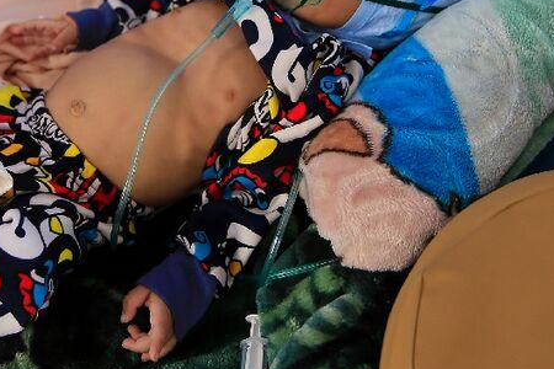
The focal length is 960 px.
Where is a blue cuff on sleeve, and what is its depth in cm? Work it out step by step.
Pixel: (182, 289)
Edge pixels: (169, 256), (195, 324)
Size in the image = sqrt((195 - 169)**2 + (324 - 256)**2) = 73 px
True size ~ 5.0 cm
Distance = focal length * true size / size in the image = 960 * 5.0 / 73 = 65.8 cm
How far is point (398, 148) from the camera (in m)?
0.607
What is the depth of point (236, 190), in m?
0.710
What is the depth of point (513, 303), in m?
0.481
